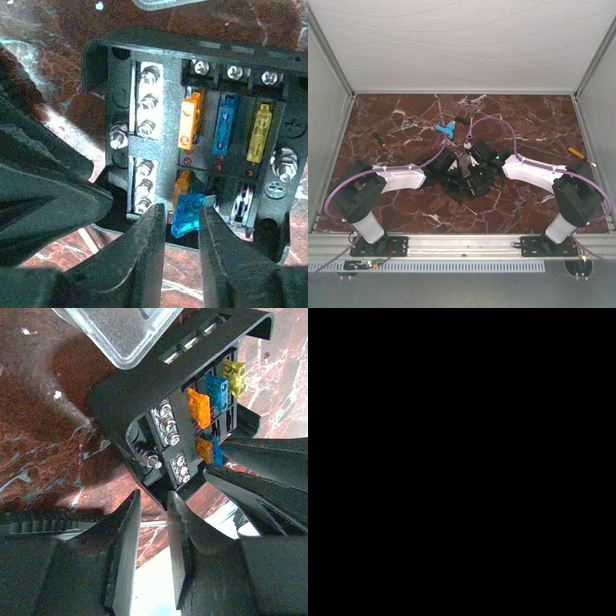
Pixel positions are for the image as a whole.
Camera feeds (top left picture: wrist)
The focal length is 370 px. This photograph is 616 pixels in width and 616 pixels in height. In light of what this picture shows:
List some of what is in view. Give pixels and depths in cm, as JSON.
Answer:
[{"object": "blue fuse", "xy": [186, 216], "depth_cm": 14.9}, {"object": "fuse box", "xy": [205, 48], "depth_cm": 12.5}]

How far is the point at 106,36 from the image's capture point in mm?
130

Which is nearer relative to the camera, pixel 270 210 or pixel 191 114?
pixel 191 114

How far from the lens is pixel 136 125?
5.73 inches

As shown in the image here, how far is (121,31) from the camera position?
0.140 meters

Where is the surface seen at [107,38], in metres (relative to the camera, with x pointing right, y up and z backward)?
(-0.016, 0.039, -0.127)

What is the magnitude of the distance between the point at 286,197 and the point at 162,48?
8.3 centimetres

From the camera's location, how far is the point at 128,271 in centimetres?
7.7

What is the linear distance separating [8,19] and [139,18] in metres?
0.061

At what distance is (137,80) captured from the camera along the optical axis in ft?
0.450

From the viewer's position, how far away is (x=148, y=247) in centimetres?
9.5

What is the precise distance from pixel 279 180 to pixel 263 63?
58 millimetres

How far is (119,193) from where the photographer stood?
175 millimetres

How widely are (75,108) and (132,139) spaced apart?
45mm

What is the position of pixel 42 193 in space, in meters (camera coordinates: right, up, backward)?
(-0.037, -0.013, -0.124)

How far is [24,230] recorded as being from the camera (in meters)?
0.133

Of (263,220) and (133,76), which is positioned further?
(263,220)
